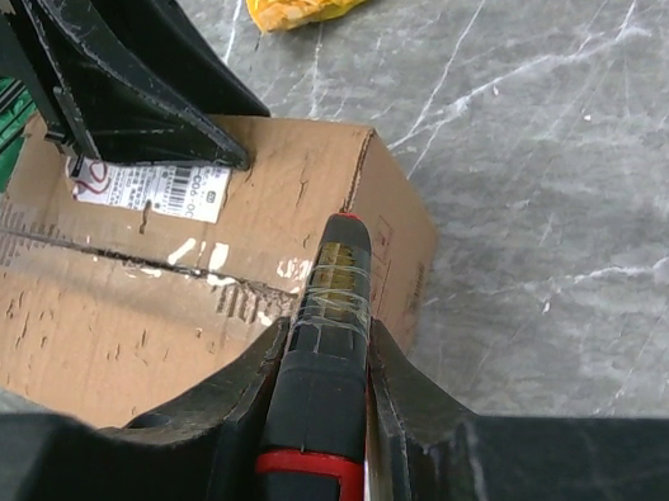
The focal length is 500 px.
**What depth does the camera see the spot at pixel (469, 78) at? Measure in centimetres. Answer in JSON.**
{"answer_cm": 43}

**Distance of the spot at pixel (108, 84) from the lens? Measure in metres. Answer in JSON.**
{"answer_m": 0.25}

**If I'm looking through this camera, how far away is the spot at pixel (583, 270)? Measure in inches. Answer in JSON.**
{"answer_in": 14}

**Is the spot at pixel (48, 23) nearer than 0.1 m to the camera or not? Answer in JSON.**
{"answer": false}

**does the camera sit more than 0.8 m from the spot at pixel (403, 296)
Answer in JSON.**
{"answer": false}

